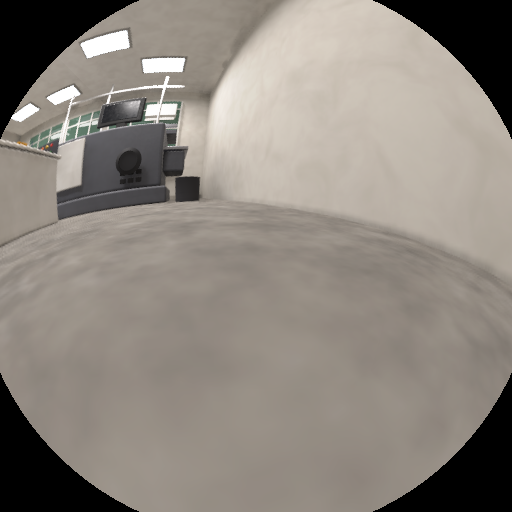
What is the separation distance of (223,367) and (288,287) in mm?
97

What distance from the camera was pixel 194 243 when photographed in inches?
10.57

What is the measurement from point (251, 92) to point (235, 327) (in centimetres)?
277.3

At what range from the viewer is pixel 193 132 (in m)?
4.30

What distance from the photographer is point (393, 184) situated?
57.9 centimetres

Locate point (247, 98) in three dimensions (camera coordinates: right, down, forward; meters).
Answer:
(-0.124, -2.297, 1.715)

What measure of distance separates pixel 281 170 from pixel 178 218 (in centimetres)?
115.4

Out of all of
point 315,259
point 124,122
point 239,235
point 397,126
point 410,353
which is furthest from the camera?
point 124,122

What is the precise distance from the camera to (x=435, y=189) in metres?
0.39

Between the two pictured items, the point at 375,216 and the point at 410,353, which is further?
the point at 375,216

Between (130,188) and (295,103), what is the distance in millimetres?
2625

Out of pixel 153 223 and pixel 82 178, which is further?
pixel 82 178

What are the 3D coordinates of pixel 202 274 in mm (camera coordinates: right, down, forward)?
(-55, 19, 167)

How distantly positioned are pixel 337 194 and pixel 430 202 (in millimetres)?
569

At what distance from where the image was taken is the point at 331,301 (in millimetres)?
130

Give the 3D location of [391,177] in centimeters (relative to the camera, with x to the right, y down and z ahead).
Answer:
(66.2, -38.4, 57.8)

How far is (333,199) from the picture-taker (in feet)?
3.11

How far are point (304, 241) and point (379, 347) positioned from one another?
0.836 ft

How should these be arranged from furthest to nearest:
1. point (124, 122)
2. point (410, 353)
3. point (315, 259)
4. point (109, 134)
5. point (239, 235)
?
point (124, 122)
point (109, 134)
point (239, 235)
point (315, 259)
point (410, 353)

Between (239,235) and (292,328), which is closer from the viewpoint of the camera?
(292,328)

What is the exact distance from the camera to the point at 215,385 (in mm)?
60

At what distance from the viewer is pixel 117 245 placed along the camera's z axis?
0.24 meters

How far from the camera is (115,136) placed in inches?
62.41
